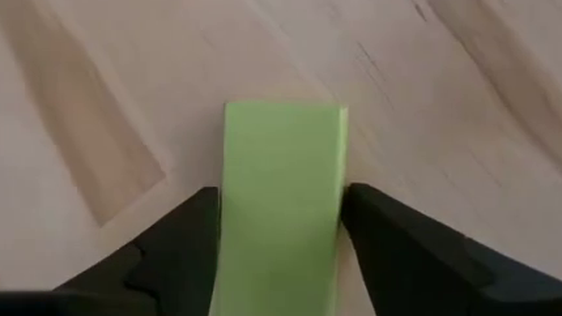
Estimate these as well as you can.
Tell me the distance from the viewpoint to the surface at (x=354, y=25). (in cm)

9.3

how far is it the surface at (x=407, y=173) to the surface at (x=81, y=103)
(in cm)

8.7

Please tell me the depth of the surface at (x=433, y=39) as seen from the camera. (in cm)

9.0

